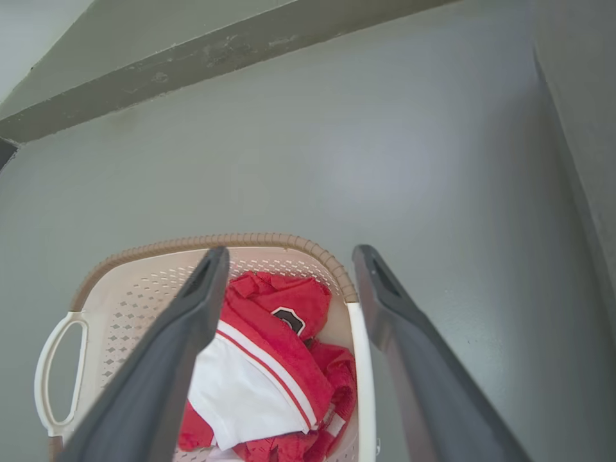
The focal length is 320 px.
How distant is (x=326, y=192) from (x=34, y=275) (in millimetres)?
537

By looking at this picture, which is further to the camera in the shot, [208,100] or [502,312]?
[208,100]

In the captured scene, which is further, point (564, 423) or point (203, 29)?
point (203, 29)

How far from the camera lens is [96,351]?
0.30 meters

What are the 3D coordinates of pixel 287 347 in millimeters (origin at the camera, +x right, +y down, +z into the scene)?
(-20, 111, 297)

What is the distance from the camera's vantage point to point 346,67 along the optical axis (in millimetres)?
440

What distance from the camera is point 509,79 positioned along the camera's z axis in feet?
1.21

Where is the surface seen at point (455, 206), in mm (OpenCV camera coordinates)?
(155, -25, 346)

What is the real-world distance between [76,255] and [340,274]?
1.620 ft

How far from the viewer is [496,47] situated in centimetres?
38.6

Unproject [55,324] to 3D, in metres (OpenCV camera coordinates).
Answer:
(-0.406, 0.151, 0.465)

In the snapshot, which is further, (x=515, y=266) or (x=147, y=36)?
(x=147, y=36)

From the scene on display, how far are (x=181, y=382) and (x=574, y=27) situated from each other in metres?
0.29

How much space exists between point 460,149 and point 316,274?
218 mm

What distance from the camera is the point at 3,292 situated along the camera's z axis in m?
0.52

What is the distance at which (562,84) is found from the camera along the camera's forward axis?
0.23 m

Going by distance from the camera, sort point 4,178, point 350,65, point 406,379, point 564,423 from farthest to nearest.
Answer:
1. point 4,178
2. point 350,65
3. point 564,423
4. point 406,379

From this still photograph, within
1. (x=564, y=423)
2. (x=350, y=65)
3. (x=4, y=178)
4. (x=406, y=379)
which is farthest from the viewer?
(x=4, y=178)

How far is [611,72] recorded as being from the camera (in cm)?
17.8

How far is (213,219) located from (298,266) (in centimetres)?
19.8

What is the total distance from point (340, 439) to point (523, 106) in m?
0.39

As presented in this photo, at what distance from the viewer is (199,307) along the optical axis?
3.12 inches

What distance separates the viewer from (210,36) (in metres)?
0.45
